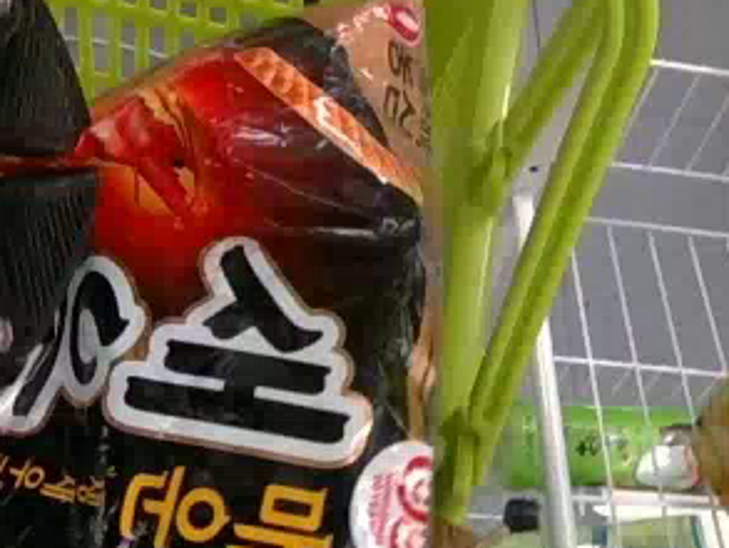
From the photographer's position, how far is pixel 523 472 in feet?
2.37

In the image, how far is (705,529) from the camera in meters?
0.67

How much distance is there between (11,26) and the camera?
0.14m

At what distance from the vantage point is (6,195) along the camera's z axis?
14.8 centimetres

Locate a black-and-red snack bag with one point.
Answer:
(269, 342)
